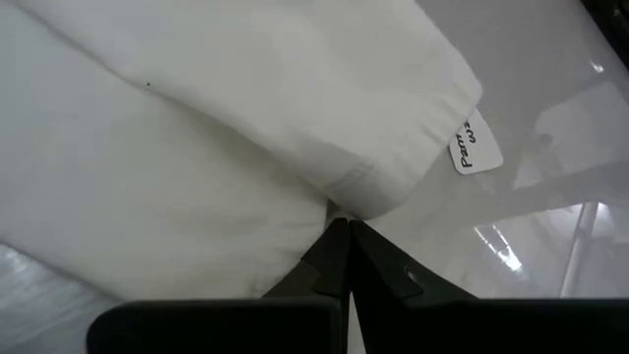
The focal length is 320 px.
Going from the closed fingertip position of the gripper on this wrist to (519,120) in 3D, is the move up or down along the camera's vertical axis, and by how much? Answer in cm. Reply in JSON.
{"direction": "up", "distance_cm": 5.8}

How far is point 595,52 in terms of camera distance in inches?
13.13

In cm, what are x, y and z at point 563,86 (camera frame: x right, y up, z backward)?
(20.7, 7.9, -26.4)

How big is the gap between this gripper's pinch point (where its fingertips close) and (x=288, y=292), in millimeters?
51

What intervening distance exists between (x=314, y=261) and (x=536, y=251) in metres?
0.159

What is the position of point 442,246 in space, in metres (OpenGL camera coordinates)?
(0.056, -0.029, -0.141)

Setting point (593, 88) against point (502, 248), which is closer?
point (502, 248)

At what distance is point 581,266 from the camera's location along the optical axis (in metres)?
0.192

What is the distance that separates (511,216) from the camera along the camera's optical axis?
17.2 cm

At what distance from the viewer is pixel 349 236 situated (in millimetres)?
91

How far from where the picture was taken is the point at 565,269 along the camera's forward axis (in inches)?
7.21

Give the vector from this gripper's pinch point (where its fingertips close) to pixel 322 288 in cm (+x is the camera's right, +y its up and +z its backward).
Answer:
(-0.9, -0.2, 4.8)

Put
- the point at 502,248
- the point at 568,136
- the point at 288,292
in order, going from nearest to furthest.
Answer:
the point at 288,292
the point at 502,248
the point at 568,136

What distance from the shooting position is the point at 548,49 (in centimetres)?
27.3

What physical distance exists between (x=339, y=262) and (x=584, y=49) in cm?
39.3

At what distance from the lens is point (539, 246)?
0.177 m

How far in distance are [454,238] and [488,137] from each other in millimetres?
74

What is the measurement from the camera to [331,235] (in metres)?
0.091

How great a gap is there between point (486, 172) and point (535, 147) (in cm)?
6.4

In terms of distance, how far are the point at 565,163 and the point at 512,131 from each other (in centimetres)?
6.0

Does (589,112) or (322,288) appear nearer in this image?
(322,288)

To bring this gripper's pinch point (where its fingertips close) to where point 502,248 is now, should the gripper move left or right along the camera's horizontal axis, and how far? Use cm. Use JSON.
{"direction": "right", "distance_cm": 8.4}

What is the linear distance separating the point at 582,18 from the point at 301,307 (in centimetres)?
47.6

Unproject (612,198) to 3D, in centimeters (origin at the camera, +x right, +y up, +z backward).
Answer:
(22.9, -1.4, -24.3)

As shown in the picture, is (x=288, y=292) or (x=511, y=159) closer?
(x=288, y=292)

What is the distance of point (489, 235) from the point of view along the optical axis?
15.9cm

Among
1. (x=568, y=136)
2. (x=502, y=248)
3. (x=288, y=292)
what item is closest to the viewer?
(x=288, y=292)
